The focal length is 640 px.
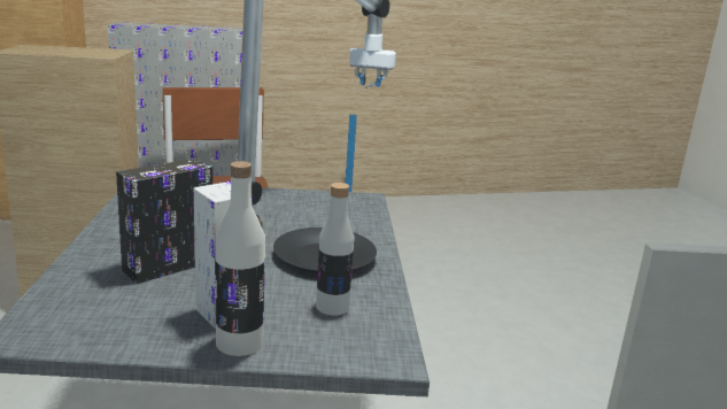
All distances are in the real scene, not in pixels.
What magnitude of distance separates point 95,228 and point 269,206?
0.419 meters

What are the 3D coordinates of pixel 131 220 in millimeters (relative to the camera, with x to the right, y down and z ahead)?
(-422, 29, 1133)

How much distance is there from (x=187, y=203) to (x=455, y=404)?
1340 mm

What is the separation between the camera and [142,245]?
115.6 centimetres

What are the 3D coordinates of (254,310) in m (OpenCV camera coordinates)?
(-0.168, 0.163, 0.977)

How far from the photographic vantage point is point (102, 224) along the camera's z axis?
1.413 metres

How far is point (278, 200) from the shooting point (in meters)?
1.639

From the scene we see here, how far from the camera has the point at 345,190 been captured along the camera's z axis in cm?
106.8

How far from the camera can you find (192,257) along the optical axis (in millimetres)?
1243

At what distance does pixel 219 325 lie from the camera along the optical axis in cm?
98.5

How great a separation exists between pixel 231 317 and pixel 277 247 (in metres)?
0.368

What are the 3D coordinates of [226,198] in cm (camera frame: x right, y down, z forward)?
(-21.6, -1.0, 99.5)

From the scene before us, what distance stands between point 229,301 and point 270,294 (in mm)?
223

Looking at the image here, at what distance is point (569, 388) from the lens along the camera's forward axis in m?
2.320

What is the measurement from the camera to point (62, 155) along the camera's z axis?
2.145 meters

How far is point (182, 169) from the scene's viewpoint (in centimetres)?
118.2

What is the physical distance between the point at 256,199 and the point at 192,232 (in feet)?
0.706
